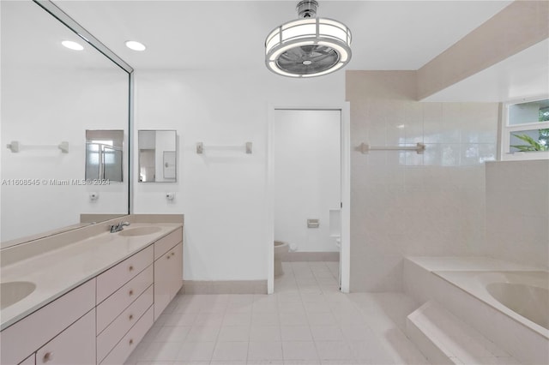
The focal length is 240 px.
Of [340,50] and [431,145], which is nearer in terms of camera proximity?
[340,50]

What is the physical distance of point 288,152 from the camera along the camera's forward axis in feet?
12.1

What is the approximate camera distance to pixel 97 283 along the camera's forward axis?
1250mm

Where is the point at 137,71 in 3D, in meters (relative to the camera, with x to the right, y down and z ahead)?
(-1.48, -1.20, 2.54)

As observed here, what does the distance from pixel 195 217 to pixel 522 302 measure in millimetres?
3131

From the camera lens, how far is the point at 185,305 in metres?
2.36

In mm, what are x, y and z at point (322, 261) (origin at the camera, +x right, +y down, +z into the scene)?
(755, 1236, 3666)

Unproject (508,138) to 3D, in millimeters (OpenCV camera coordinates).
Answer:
(2579, -487, 2598)

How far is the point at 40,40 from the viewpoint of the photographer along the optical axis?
1.56 metres

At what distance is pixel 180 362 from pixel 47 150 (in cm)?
173

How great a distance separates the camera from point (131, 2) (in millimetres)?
1600

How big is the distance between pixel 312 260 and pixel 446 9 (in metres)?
3.22

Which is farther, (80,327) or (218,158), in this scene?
(218,158)

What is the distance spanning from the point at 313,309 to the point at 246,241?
37.9 inches

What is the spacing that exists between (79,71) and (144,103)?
67 cm

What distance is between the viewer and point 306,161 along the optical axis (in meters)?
3.70

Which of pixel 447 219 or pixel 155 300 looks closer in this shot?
pixel 155 300

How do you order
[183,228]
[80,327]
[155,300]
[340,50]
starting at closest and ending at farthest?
[80,327], [340,50], [155,300], [183,228]

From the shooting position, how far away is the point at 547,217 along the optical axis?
2258 mm

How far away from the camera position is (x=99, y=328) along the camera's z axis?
1.26 m

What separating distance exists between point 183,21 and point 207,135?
106 centimetres

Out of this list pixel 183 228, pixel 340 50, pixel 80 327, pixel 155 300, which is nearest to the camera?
pixel 80 327

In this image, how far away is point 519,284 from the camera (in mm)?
2059
